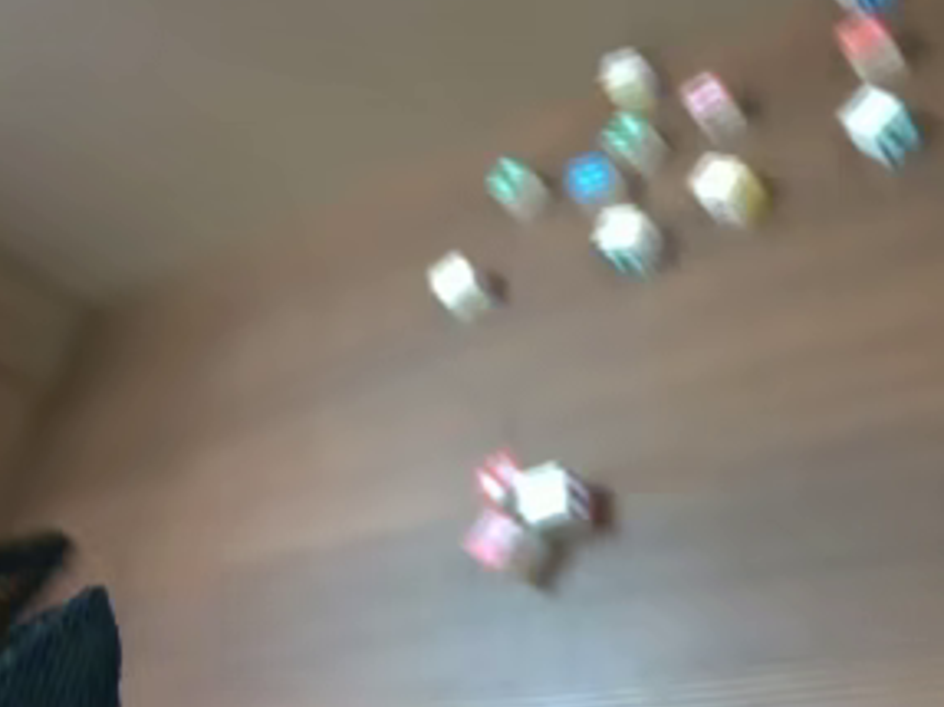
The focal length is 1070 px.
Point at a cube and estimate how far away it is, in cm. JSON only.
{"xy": [879, 123], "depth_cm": 66.4}
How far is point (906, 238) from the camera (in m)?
0.639
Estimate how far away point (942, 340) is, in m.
0.584
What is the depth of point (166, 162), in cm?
101.2
